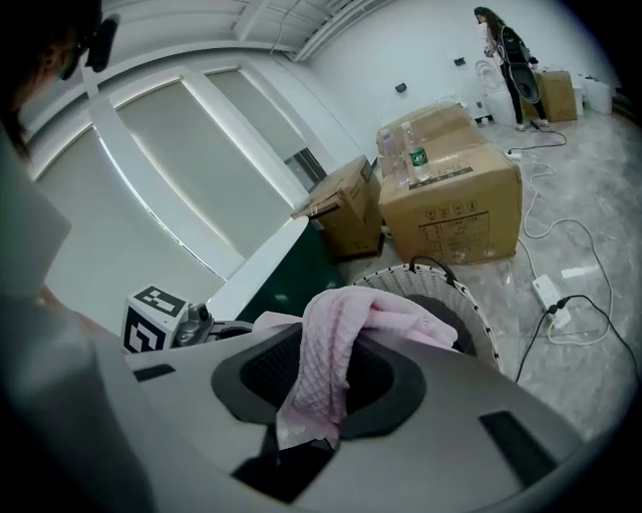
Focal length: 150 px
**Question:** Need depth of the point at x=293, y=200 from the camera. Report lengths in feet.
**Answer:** 5.0

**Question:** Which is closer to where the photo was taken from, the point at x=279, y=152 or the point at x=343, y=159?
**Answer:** point at x=279, y=152

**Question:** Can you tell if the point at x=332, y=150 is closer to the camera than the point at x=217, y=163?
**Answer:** no

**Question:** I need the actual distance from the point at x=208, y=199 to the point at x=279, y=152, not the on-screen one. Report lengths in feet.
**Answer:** 3.1

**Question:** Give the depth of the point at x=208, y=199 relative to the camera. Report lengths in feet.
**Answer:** 3.3

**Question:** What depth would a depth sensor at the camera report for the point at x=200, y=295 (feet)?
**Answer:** 3.1

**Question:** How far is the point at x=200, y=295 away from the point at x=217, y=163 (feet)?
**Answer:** 3.6

